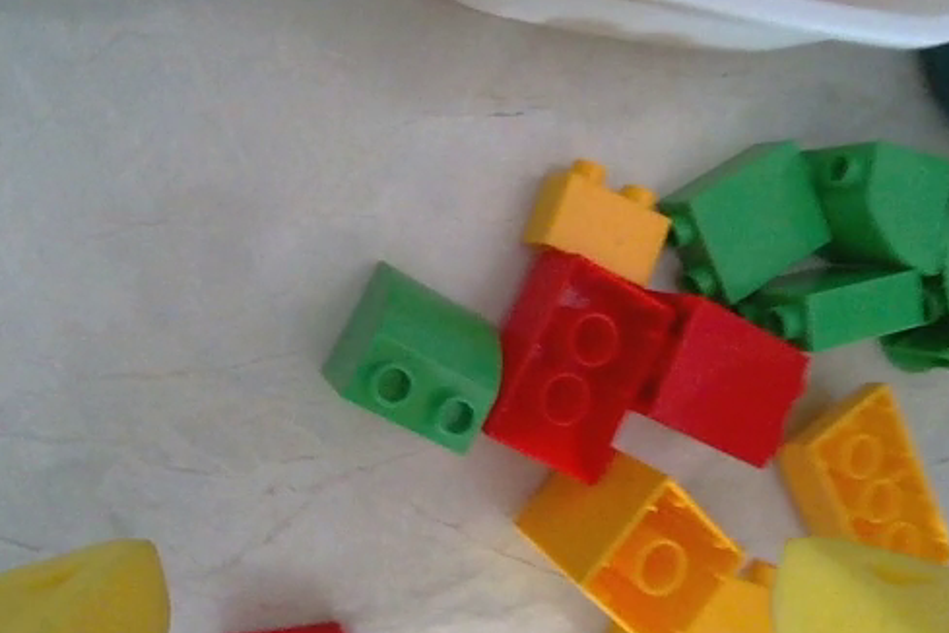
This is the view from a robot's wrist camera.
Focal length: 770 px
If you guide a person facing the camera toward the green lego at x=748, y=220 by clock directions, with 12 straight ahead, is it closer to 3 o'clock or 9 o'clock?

9 o'clock

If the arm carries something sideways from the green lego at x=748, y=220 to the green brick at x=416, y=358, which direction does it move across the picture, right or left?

left

